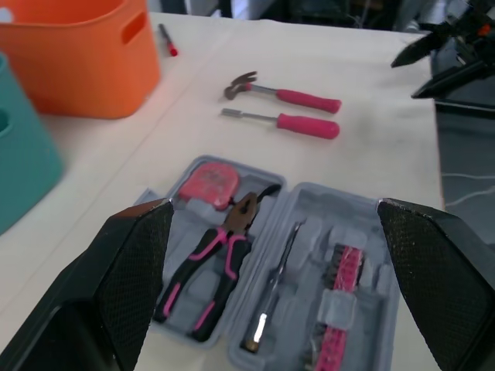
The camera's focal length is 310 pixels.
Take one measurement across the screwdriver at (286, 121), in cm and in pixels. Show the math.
Actual size ≈ 17.3 cm
Endpoints: (223, 109), (338, 132)
Apparent size = √((338 - 223)² + (132 - 109)²) = 117 px
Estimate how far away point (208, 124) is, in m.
0.449
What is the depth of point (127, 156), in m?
0.410
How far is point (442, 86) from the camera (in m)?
0.364
